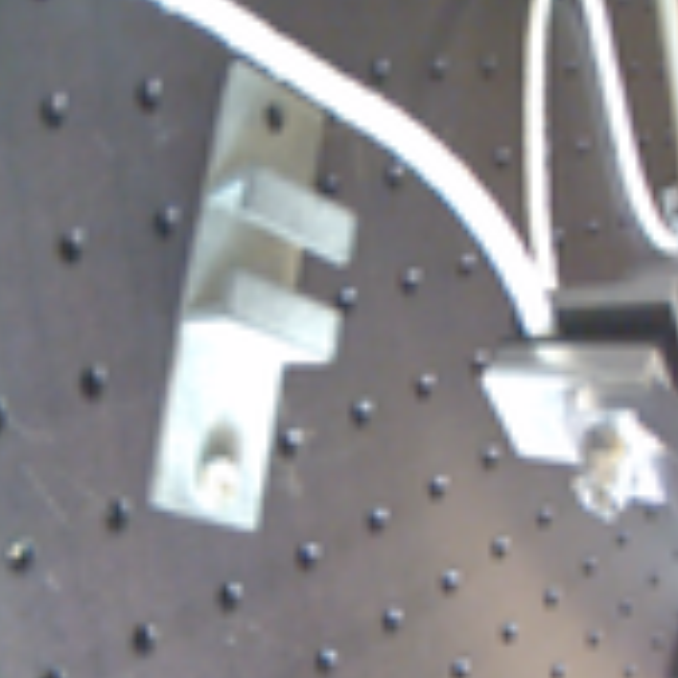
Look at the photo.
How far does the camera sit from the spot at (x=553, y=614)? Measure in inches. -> 9.9
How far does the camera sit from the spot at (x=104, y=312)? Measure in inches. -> 6.4
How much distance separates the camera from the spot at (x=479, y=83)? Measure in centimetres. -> 23.4
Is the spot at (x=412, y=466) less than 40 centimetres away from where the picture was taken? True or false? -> true
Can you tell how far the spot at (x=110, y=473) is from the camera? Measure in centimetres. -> 16.3
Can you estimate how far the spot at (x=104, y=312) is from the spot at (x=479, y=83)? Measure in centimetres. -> 13.9
